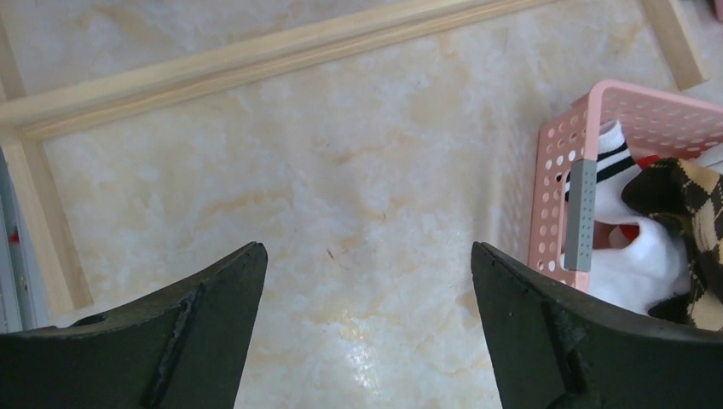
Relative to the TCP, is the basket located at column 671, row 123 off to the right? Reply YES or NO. YES
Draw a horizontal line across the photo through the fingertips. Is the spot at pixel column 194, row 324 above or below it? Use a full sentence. In the photo, the spot at pixel column 194, row 324 is below the fingertips.
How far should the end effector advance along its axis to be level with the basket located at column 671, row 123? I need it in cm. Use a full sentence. Only counting the approach direction, the basket located at column 671, row 123 is forward of the fingertip plane by 17.0cm.
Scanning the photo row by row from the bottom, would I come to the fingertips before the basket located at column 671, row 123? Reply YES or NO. YES.
